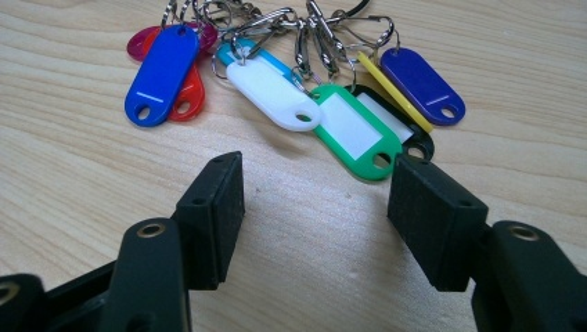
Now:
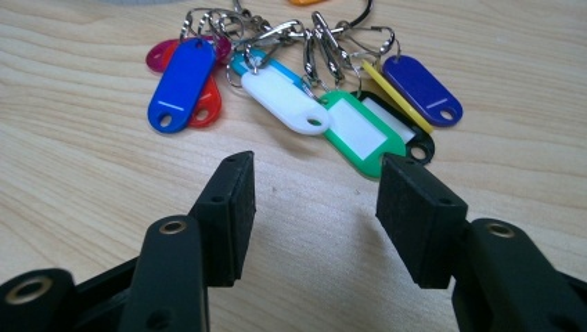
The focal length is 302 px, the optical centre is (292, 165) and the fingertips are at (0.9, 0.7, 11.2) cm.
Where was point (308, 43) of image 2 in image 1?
[300, 33]
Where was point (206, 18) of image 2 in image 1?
[190, 3]
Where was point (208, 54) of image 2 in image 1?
[191, 42]
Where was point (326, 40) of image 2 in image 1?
[320, 30]
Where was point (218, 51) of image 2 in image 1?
[203, 40]
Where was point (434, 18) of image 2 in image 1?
[436, 10]
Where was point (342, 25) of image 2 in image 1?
[339, 15]
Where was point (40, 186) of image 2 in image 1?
[3, 181]
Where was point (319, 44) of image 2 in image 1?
[313, 34]
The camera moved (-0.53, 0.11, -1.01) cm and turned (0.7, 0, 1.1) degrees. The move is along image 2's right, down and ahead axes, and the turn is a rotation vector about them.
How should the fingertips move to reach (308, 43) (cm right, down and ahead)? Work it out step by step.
Same point in image 1: (300, 33)
Lens distortion: small, but the point shifts too little to triangulate reliably
Estimated depth: about 15.7 cm
Right of the camera = (x - centre x) * depth / focal length = (308 - 292) * 15.7 / 302 = 0.8 cm
Down from the camera = (y - centre y) * depth / focal length = (43 - 165) * 15.7 / 302 = -6.3 cm
From the fingertips = (right, down, depth) - fingertips = (0.8, -6.3, 15.7) - (0.9, 0.7, 11.2) = (-0.1, -7.0, 4.5) cm
Would closing now pinch that exact spot? no
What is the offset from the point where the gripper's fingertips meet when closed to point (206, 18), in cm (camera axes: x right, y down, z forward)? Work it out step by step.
Same point in image 1: (190, 3)
Lens distortion: small, but the point shifts too little to triangulate reliably
Estimated depth: about 16.2 cm
Right of the camera = (x - centre x) * depth / focal length = (206 - 292) * 16.2 / 302 = -4.6 cm
Down from the camera = (y - centre y) * depth / focal length = (18 - 165) * 16.2 / 302 = -7.9 cm
From the fingertips = (right, down, depth) - fingertips = (-4.6, -7.9, 16.2) - (0.9, 0.7, 11.2) = (-5.5, -8.6, 5.0) cm
Would closing now pinch that exact spot? no
